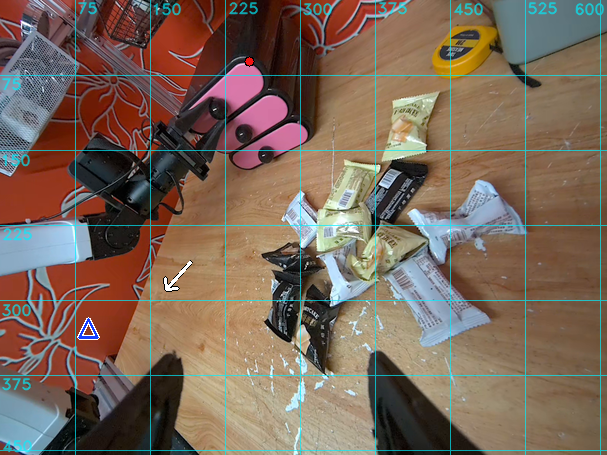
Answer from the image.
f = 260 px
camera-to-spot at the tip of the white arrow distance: 576 mm
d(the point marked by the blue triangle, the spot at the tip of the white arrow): 260 mm
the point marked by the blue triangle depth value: 606 mm
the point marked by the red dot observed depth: 349 mm
